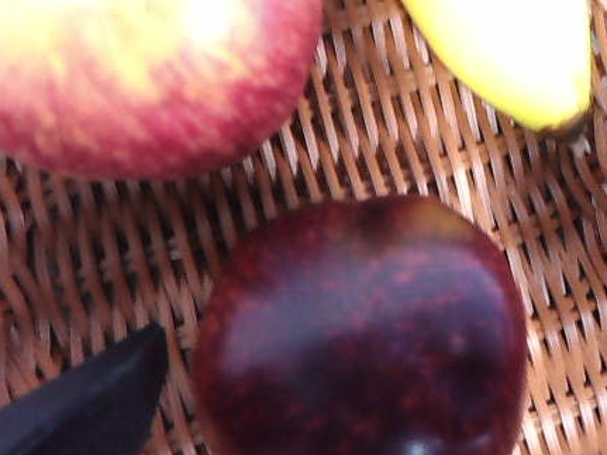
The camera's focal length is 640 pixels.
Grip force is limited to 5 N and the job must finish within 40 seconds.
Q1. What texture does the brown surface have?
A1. Woven, like wicker

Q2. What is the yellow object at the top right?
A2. It looks like the end of a banana.

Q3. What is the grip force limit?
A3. The grip force limit is 5 N.

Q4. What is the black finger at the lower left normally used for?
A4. It is used for grasping and holding objects.

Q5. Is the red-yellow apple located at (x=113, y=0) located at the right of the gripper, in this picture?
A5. nope

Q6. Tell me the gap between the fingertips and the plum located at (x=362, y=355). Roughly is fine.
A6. roughly 1 inch

